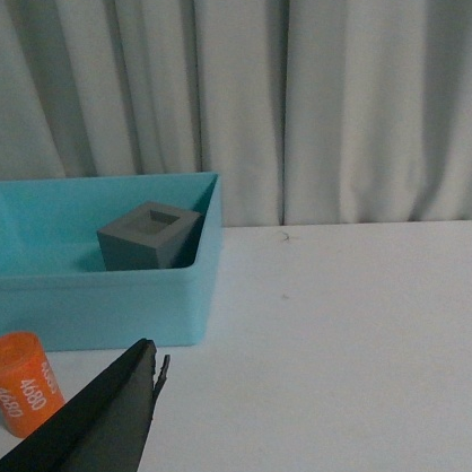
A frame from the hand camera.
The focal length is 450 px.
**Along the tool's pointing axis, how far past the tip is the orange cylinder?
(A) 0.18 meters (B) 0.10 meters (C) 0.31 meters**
(A)

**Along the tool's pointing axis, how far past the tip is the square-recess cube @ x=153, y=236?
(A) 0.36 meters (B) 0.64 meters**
(A)

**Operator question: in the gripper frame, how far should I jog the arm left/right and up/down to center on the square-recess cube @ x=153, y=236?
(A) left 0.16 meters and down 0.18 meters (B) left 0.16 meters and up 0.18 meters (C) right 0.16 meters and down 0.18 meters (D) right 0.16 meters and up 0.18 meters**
(A)

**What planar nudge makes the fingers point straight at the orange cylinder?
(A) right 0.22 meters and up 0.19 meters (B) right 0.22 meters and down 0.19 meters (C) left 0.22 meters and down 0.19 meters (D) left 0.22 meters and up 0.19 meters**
(C)

